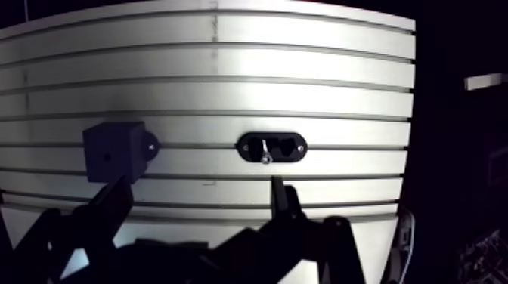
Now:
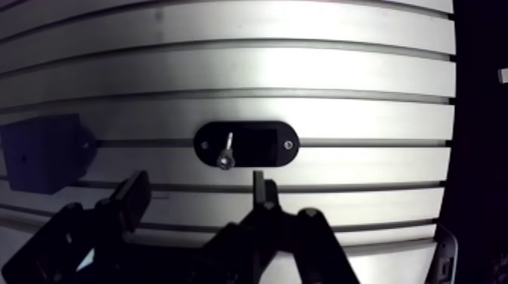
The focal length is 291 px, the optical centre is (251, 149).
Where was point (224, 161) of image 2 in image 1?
[265, 159]
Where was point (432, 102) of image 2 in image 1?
[395, 120]
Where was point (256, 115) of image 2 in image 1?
[279, 128]
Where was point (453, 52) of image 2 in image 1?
[412, 86]
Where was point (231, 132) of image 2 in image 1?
[264, 139]
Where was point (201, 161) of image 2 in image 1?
[242, 158]
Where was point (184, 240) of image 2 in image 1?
[223, 215]
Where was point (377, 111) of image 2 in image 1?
[357, 126]
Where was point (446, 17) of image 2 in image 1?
[409, 62]
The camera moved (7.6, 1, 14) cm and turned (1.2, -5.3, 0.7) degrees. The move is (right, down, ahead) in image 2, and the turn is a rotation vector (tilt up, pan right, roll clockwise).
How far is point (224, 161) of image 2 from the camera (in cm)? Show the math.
Same point in image 1: (265, 159)
Lens distortion: small
Without the rotation = (265, 159) rotated by (-1.2, 5.3, -0.7) degrees = (292, 165)
Disparity in x = 292 - 224 = 68 px
Pixels from centre = 292 - 251 = 41 px
Depth = (focal length * move right - pixels from centre * move ahead) / disparity = (291 * 7.6 - 41 * 14) / 68 = (2211.6 - 574) / 68 = 1637.6 / 68 = 24.1 cm
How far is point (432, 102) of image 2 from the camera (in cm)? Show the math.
Same point in image 1: (395, 120)
Lens distortion: too large to triangulate
Depth ~ 28.0 cm
